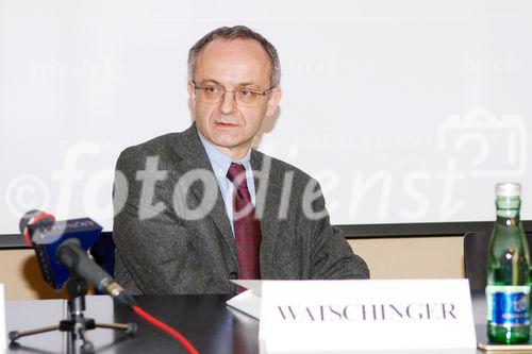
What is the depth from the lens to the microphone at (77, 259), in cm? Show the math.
Edge pixels: (22, 217), (136, 304)
Real size parallel to the image plane ≈ 15.3 cm
Size in the image = √((136 - 22)² + (304 - 217)²) = 143 px
Focal length ≈ 1580 px
Distance = focal length · real size / size in the image = 1580 · 15.3 / 143 = 169.0 cm
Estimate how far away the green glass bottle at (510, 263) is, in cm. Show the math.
Edge pixels: (508, 182), (507, 344)
Real size parallel to the image plane ≈ 17.9 cm
Size in the image = √((508 - 507)² + (344 - 182)²) = 162 px
Distance = focal length · real size / size in the image = 1580 · 17.9 / 162 = 174.6 cm
